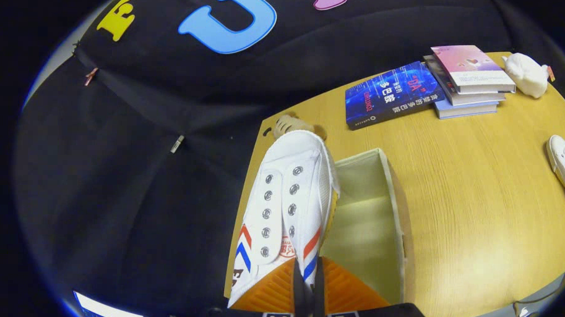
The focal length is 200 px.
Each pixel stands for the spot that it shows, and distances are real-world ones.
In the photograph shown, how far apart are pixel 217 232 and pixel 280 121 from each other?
727 millimetres

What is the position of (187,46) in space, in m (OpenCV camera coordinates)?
(-0.408, -0.536, 0.647)

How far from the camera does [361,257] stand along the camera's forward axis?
0.315 meters

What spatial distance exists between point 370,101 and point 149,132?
103.1cm

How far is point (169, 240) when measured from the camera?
785 mm

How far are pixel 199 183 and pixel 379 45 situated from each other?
1094 mm

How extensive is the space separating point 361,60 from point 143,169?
1093 mm

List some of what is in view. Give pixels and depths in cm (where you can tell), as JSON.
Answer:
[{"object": "open pale storage box", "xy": [398, 219]}, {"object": "blue book", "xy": [392, 95], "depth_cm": 44.2}, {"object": "white shoe", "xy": [286, 201], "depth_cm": 15.5}, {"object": "white soft toy", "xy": [528, 74]}, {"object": "wooden table", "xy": [478, 194], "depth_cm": 23.0}]

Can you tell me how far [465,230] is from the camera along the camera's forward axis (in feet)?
0.706

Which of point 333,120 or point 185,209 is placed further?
point 185,209

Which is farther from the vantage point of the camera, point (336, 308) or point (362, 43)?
point (362, 43)

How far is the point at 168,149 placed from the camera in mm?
961

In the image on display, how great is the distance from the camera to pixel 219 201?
105.7cm

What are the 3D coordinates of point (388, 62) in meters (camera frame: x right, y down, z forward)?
(0.378, -0.436, 0.614)

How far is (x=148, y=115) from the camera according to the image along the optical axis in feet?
2.940

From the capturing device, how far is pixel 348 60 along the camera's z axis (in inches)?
25.80

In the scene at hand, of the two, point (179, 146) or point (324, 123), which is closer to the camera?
point (324, 123)

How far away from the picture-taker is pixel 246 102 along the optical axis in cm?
91.1
